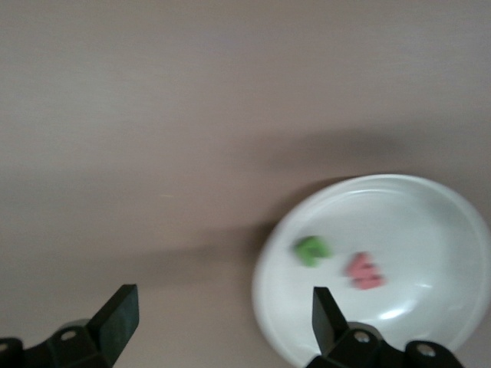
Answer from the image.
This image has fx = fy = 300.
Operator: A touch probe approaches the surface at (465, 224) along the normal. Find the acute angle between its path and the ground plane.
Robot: approx. 58°
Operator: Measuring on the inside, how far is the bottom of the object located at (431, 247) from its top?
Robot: approx. 17 mm
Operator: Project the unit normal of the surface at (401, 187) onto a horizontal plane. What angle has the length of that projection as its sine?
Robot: approx. 33°
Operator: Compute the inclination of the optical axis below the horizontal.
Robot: approx. 77°
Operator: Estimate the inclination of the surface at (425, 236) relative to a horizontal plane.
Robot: approx. 9°
